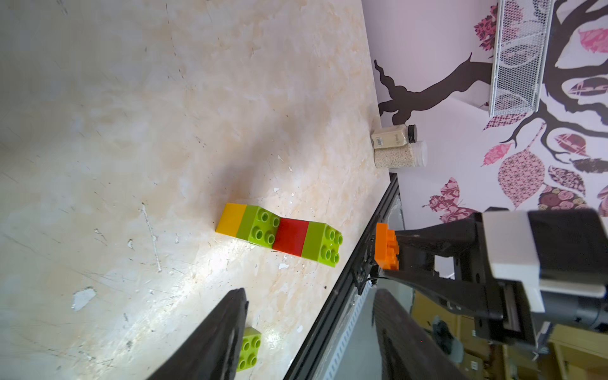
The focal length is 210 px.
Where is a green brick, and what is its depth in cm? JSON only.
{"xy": [258, 227], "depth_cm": 20.2}
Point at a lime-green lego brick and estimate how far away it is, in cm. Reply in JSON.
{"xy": [324, 239], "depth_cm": 19.0}
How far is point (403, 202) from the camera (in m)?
0.80
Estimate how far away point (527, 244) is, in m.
0.12
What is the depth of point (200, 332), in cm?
7.0
